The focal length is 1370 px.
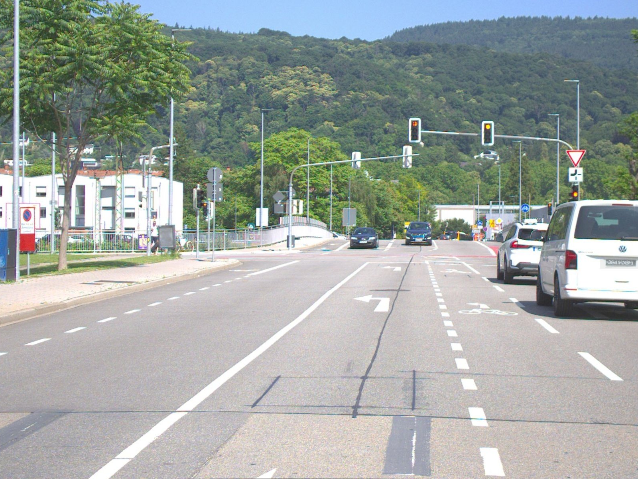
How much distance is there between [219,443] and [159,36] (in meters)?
30.1

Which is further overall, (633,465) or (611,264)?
(611,264)

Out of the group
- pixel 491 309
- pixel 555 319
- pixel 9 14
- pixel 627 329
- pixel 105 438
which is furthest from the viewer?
pixel 9 14

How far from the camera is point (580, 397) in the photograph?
12002 millimetres

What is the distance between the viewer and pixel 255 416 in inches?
415

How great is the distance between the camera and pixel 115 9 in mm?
38420

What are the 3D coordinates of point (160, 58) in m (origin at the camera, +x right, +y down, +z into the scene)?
(-4.51, -5.10, 38.78)

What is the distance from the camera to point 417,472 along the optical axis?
8340mm

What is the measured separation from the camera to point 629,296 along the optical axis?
21634 millimetres

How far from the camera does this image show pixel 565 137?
58.7m

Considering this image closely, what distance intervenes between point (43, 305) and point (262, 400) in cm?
1220

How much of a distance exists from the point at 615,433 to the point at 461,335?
826 centimetres

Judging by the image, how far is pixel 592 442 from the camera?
9.73 m

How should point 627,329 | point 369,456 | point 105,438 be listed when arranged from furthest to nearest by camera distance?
point 627,329 → point 105,438 → point 369,456

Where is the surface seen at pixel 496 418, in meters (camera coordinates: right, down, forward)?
(1.39, 1.39, 10.73)

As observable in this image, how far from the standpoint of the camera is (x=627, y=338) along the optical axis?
1875 cm

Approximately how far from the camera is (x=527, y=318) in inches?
877

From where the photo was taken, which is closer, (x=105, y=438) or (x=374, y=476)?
(x=374, y=476)

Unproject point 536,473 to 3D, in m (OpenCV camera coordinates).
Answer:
(1.34, 1.43, 8.47)

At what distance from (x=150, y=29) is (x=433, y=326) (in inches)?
819

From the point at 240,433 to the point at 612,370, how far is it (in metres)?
6.05

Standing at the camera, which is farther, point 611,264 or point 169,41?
point 169,41

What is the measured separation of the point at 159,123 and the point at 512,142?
928 inches
